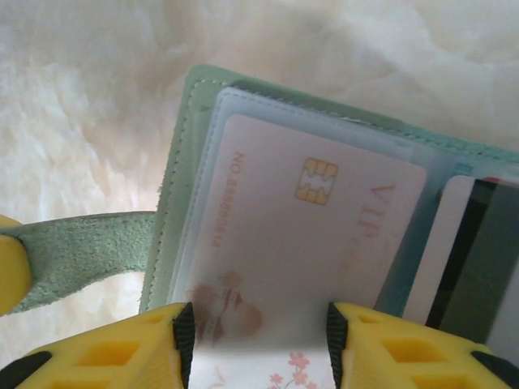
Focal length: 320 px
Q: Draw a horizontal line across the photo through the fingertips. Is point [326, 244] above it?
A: yes
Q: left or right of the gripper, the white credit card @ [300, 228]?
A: right
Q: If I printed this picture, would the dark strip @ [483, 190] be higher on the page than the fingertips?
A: yes
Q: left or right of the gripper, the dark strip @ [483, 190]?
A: right
